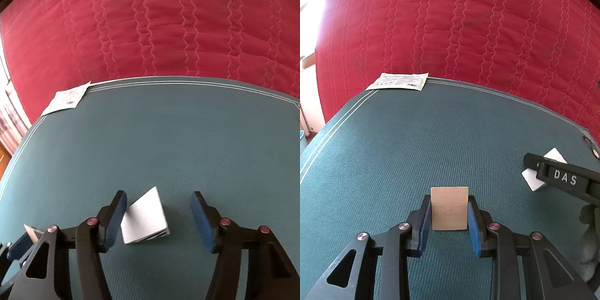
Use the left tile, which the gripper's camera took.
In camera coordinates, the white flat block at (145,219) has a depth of 90 millimetres.
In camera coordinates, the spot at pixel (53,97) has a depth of 417 millimetres.
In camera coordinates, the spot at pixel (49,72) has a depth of 339 millimetres.
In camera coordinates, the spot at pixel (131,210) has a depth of 107 millimetres.
